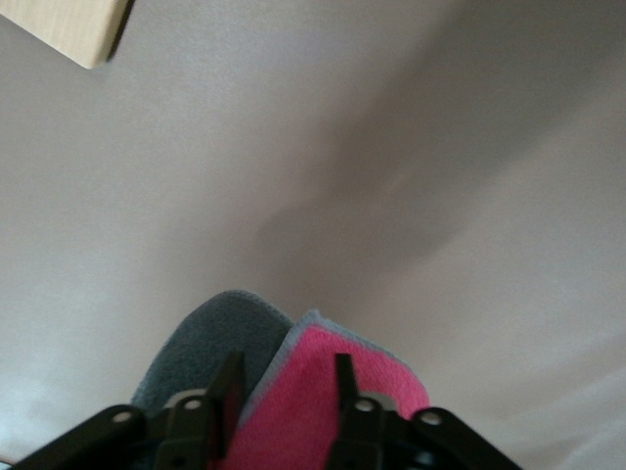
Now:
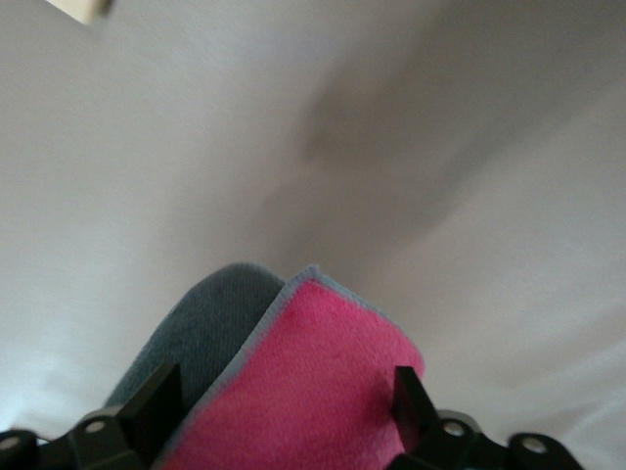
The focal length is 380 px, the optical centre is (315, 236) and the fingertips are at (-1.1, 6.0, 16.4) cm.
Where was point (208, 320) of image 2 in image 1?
[199, 353]
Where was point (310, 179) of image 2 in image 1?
[312, 202]
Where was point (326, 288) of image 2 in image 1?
[329, 332]
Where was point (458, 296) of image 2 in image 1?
[448, 326]
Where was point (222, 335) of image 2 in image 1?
[212, 369]
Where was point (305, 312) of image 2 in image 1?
[310, 359]
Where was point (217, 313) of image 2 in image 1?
[208, 345]
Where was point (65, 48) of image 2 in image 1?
[69, 90]
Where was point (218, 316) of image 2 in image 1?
[209, 348]
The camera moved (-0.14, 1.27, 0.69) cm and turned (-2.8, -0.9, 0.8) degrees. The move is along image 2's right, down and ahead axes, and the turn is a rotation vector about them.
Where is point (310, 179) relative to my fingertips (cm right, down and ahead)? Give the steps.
Match in image 1: (312, 202)
Lens distortion: small
Corrected for the turn = (312, 202) rotated by (2.8, 0.9, -0.8) degrees = (317, 183)
Parallax in x = 317 − 310 = 7 px, too small to triangulate
Depth ≈ 28.9 cm
Right of the camera = (x − centre x) × depth ÷ focal length = (310 − 315) × 28.9 ÷ 380 = -0.4 cm
Down from the camera = (y − centre y) × depth ÷ focal length = (179 − 236) × 28.9 ÷ 380 = -4.3 cm
Offset = (right, down, depth) − fingertips = (-0.4, -4.3, 28.9) − (-1.1, 6.0, 16.4) = (0.7, -10.3, 12.5) cm
Between the fingers? no
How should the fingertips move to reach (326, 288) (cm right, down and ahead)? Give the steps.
Match in image 1: (329, 332)
Lens distortion: small
Corrected for the turn = (329, 332) rotated by (2.8, 0.9, -0.8) degrees = (336, 312)
Parallax in y = 312 − 288 = 24 px
Pixels from centre = 312 − 236 = 76 px
Depth = (focal length × move down − pixels from centre × move ahead) ÷ parallax = (380 × 1.27 − 76 × 0.69) ÷ 24 = (482.6 − 52.44) ÷ 24 = 430.16 ÷ 24 = 17.9 cm
Right of the camera = (x − centre x) × depth ÷ focal length = (326 − 315) × 17.9 ÷ 380 = 0.5 cm
Down from the camera = (y − centre y) × depth ÷ focal length = (288 − 236) × 17.9 ÷ 380 = 2.4 cm
Offset = (right, down, depth) − fingertips = (0.5, 2.4, 17.9) − (-1.1, 6.0, 16.4) = (1.6, -3.6, 1.5) cm
Between the fingers? no
